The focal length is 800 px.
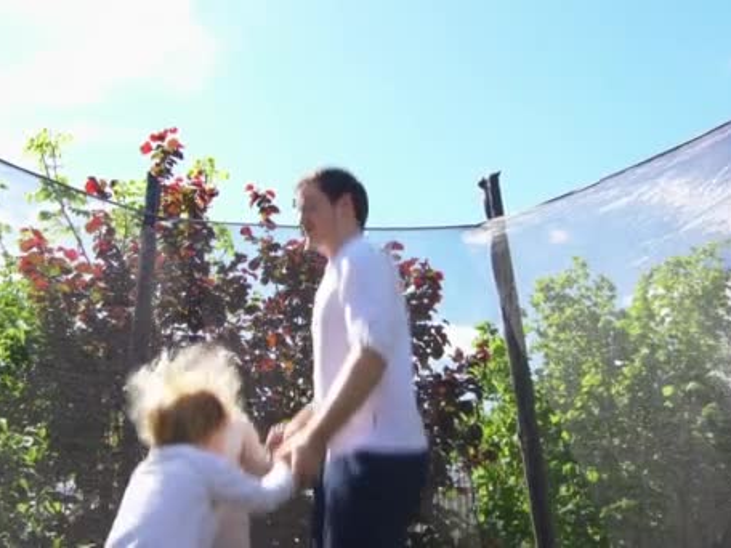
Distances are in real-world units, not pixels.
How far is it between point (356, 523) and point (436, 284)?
1.52 m

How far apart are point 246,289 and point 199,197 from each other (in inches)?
17.3

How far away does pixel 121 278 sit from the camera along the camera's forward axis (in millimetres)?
2266

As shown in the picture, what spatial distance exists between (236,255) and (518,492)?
1088mm

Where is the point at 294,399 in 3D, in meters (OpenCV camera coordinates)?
(-0.21, 0.37, 2.36)

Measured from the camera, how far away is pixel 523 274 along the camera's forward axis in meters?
2.41

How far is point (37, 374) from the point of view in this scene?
1.99m

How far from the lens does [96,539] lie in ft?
6.48

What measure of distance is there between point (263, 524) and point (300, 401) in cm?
37

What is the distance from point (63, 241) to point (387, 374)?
4.42ft

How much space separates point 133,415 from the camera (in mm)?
2001

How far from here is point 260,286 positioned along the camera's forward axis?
2.44 m

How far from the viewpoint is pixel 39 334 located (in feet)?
6.72

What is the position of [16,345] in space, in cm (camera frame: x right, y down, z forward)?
(-88, 18, 197)

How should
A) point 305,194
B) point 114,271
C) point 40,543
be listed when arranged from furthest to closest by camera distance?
1. point 114,271
2. point 40,543
3. point 305,194

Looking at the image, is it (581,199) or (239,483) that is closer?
(239,483)

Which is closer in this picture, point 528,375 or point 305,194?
point 305,194

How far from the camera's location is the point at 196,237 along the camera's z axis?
7.74ft

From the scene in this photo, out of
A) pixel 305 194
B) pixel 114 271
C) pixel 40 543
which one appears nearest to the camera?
pixel 305 194

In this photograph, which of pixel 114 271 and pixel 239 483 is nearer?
pixel 239 483

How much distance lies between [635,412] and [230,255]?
1228 millimetres

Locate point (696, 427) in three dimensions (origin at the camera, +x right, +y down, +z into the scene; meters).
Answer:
(0.82, 0.38, 2.04)

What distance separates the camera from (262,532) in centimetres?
217
